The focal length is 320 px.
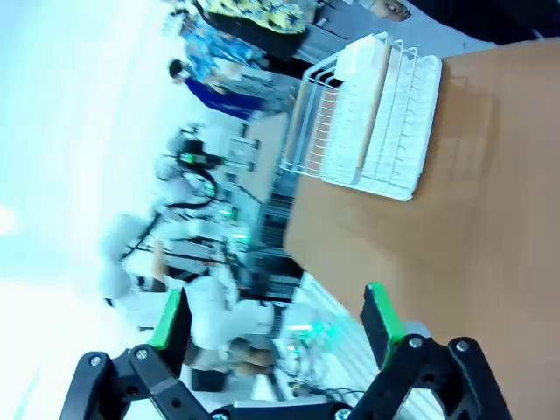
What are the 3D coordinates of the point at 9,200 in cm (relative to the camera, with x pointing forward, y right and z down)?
(285.1, -333.0, -17.9)

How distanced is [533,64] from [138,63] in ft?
14.487

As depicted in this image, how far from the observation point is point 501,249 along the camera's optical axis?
1.252 feet

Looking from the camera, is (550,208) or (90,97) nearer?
(550,208)

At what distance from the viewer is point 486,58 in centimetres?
43.5

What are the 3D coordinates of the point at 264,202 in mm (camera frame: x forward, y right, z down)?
(2030, -101, -82)

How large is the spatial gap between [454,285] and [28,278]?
428.8 cm

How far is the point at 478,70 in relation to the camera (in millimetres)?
453

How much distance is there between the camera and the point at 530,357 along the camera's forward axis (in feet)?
0.959

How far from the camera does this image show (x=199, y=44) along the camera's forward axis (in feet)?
6.750

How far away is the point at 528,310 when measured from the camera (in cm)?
31.9

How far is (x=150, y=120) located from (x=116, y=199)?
1.175m

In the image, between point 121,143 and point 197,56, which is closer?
point 197,56

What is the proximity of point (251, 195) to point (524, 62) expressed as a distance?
204.3cm

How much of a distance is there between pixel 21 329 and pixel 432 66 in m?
4.476

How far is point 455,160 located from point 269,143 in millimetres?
1738

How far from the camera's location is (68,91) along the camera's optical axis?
3170 millimetres

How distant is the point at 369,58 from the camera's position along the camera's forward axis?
557 mm

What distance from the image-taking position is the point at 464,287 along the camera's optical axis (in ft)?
1.431

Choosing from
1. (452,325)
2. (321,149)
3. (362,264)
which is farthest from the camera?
(321,149)

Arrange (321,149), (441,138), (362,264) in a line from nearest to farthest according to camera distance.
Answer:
(441,138)
(362,264)
(321,149)

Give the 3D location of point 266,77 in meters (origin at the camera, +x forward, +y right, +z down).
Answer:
(3.975, -0.187, -1.853)

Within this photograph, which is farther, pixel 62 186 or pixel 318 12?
pixel 318 12
